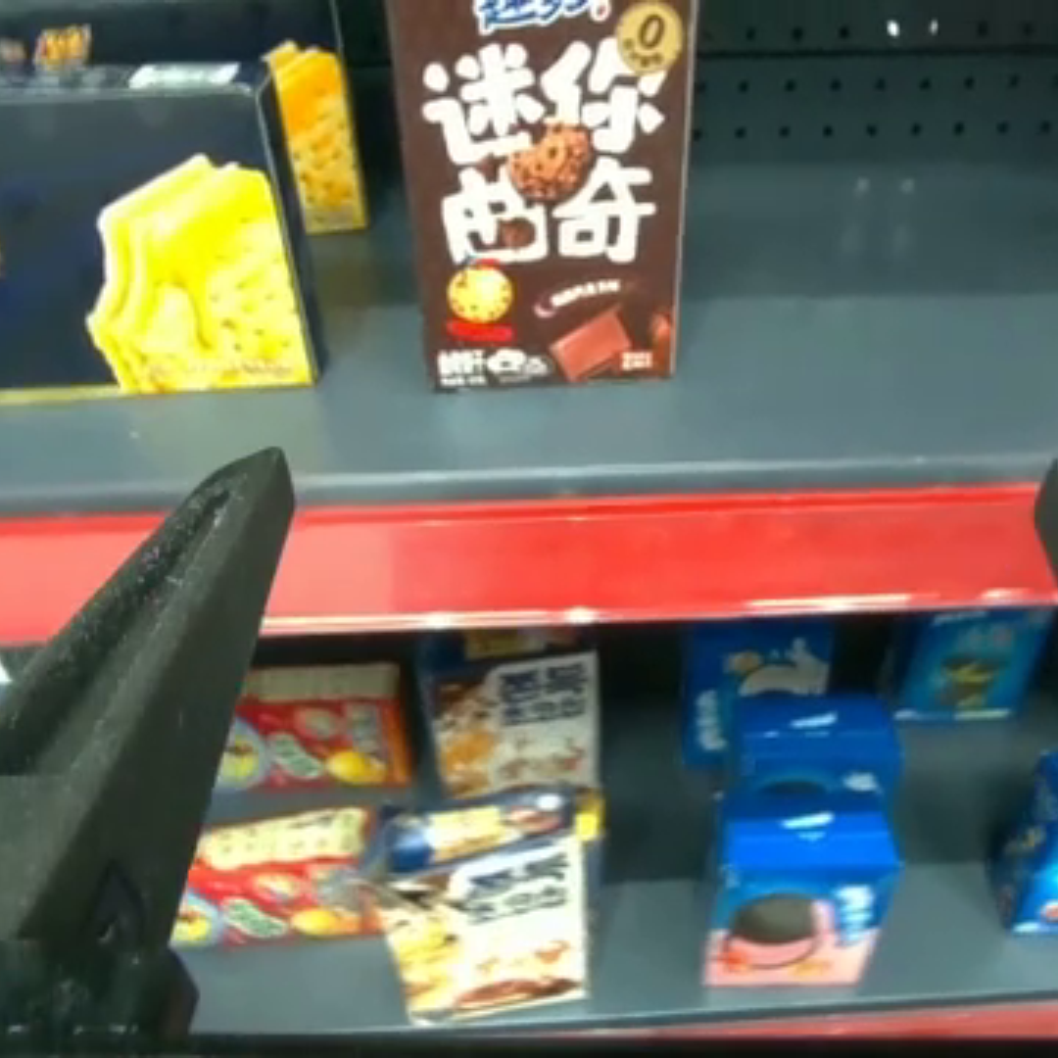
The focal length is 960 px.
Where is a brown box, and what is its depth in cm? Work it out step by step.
Location: (545, 86)
Edges: (409, 195), (683, 195)
Apparent span = 683 − 409 = 274 px
Actual span ≈ 8.5 cm
Depth = focal length × actual span / apparent span = 960 × 8.5 / 274 = 29.8 cm
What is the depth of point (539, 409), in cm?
32.6
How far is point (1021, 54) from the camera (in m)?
0.487
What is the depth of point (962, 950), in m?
0.595
